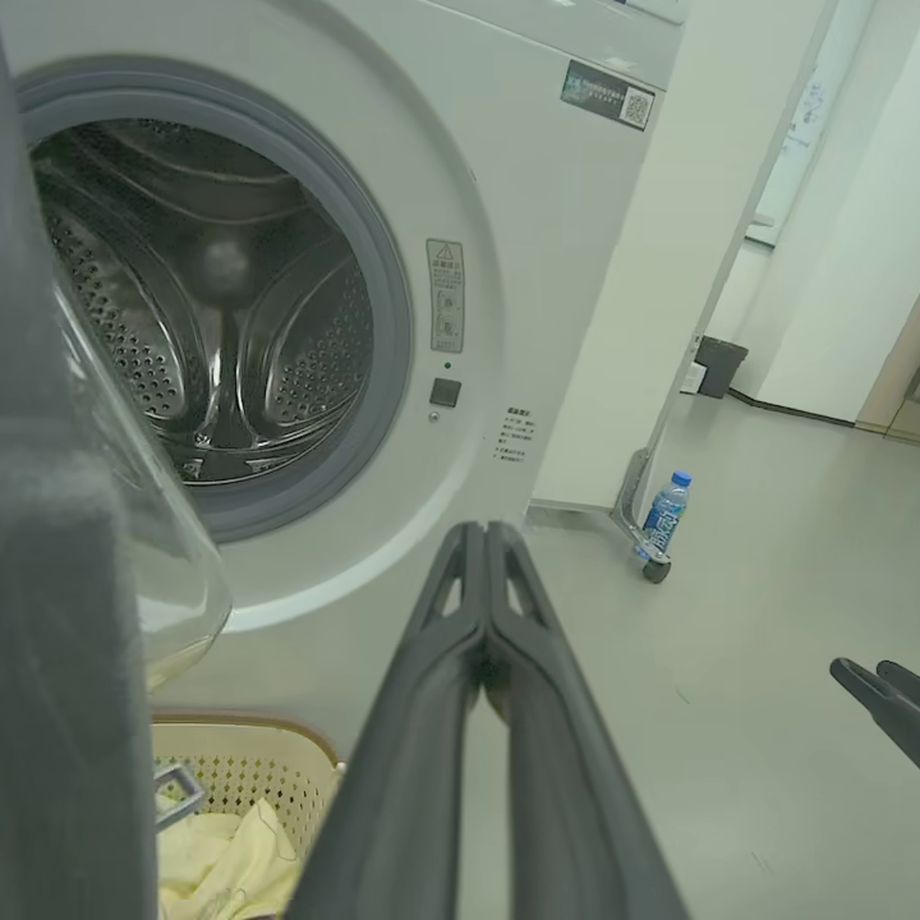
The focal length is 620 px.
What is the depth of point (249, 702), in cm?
54.8
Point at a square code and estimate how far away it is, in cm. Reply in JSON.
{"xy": [636, 107], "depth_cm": 40.9}
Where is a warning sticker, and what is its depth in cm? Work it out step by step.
Pixel: (445, 297)
Endpoints: (445, 240), (445, 352)
Span in the image = 352 - 240 = 112 px
Actual span ≈ 7.8 cm
Depth = focal length · actual span / span in the image = 620 · 7.8 / 112 = 43.2 cm
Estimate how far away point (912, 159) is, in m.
2.85
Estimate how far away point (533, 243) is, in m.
0.43
